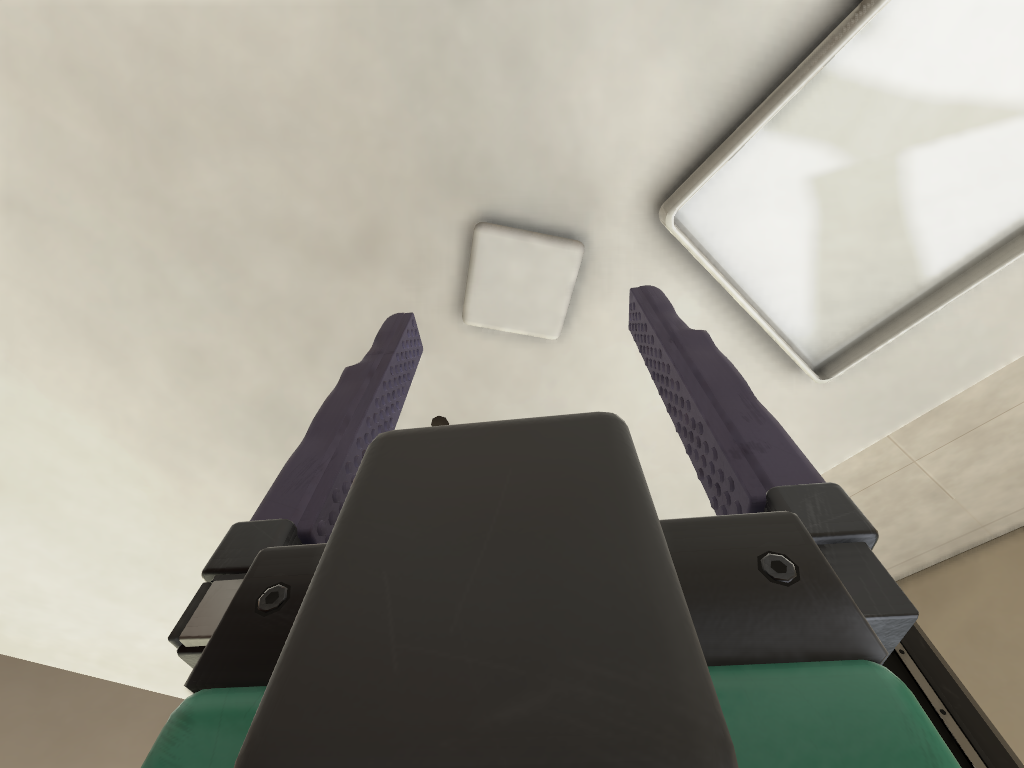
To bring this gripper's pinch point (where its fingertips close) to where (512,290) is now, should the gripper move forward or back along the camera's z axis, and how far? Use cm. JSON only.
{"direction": "forward", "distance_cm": 3.4}

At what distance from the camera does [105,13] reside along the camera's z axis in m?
0.152

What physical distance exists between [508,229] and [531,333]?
5.1cm

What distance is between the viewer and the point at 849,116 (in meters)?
0.164

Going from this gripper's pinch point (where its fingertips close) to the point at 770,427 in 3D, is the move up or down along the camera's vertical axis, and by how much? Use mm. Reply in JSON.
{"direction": "down", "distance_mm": 34}

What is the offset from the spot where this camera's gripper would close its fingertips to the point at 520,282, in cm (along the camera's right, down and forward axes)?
(0.0, -2.2, 3.2)

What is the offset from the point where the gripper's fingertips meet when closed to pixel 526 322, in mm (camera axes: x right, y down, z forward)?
(3, -5, 43)

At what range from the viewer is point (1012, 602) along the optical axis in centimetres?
141.3

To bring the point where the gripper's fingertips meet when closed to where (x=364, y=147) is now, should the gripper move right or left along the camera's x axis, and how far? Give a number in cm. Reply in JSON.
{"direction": "left", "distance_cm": 6.4}

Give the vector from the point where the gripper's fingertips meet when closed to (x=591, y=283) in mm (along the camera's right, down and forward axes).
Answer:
(34, -23, 40)

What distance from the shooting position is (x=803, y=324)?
0.214 metres

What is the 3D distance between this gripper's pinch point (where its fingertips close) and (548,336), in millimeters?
50

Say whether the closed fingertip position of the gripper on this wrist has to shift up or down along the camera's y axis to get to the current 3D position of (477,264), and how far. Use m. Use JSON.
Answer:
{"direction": "up", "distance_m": 0.029}

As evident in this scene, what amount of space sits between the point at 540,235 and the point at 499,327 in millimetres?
48

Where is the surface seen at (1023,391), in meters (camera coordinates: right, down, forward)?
(1.380, 0.020, 1.166)

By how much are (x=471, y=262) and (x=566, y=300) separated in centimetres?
4.7

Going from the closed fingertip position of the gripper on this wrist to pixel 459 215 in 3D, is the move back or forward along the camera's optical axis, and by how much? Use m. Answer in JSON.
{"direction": "forward", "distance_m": 0.023}

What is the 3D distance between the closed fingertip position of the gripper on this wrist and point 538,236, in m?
0.045

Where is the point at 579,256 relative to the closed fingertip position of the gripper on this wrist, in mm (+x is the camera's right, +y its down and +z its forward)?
(26, -32, 25)

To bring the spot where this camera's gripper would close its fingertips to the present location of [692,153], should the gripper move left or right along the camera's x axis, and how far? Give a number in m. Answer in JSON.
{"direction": "right", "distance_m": 0.069}
